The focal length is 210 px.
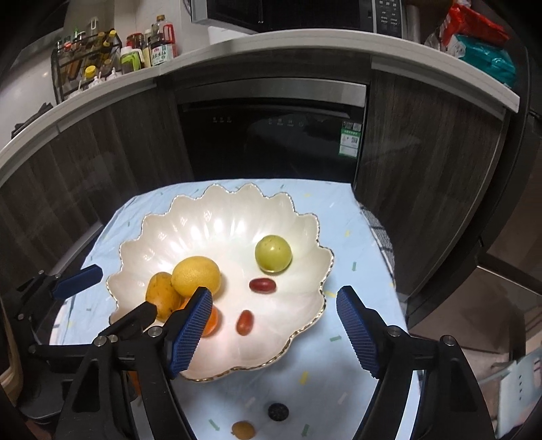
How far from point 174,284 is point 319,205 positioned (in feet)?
0.910

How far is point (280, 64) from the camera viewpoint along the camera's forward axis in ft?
1.152

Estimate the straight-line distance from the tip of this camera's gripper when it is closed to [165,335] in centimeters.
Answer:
7.5

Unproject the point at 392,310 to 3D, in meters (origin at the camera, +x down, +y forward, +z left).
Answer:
(0.098, 0.222, -0.150)

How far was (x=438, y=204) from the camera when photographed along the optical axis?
384mm

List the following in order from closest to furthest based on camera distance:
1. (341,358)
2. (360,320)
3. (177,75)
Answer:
(360,320), (341,358), (177,75)

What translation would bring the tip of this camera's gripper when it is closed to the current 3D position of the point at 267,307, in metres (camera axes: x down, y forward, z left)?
(0.053, 0.113, 0.009)

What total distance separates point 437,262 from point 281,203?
525 millimetres

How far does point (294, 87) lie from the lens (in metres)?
0.380

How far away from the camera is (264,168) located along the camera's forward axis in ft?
1.924

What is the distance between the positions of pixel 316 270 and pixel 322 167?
13.55 inches

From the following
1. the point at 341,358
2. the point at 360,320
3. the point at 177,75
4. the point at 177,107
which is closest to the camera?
the point at 360,320

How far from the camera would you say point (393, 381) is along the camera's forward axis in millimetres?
47

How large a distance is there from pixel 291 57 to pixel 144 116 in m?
0.489

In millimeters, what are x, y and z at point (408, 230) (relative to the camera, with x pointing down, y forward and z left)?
(-8, 477, -359)

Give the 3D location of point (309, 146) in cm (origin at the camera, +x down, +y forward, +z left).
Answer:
(-21.1, 47.2, -8.7)

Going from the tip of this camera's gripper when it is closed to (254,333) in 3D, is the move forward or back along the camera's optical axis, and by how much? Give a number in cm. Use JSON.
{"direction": "forward", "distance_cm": 8.7}

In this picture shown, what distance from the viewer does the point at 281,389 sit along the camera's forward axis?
0.575 ft

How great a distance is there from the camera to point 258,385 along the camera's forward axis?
0.179 m

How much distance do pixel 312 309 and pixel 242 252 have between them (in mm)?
154

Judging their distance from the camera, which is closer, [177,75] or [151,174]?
[177,75]

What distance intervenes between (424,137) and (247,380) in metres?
0.509

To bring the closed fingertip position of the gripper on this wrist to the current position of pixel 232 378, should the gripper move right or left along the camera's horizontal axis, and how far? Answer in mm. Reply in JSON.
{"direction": "left", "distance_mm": 46}

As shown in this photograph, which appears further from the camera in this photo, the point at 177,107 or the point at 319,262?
the point at 177,107

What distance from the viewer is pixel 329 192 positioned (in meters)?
0.400

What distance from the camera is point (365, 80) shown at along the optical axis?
0.989 ft

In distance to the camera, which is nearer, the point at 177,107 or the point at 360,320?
the point at 360,320
